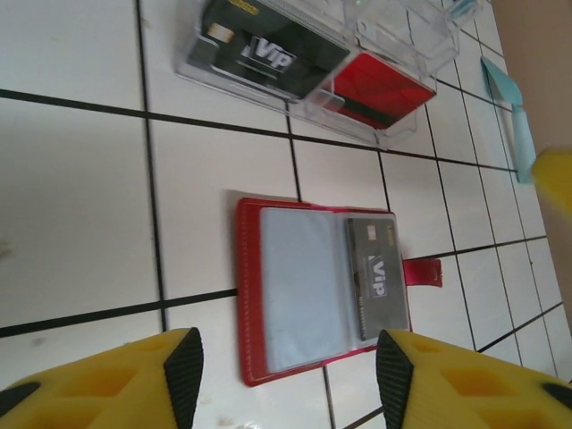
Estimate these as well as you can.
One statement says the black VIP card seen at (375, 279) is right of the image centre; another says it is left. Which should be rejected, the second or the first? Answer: The second.
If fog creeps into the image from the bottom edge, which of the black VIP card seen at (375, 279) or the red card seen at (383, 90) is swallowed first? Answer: The black VIP card.
